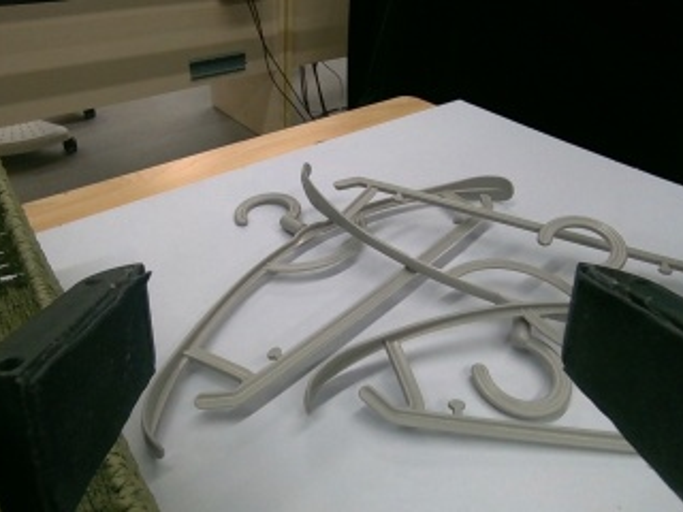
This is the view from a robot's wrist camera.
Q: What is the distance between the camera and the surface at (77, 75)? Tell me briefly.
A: The depth of the surface at (77, 75) is 128.9 centimetres.
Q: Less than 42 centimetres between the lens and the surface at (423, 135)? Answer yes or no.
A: No.
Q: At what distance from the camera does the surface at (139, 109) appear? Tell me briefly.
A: The depth of the surface at (139, 109) is 209.5 centimetres.
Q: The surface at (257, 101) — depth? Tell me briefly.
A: The surface at (257, 101) lies at roughly 189.7 centimetres from the camera.
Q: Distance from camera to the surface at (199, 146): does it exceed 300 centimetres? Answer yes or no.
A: No.
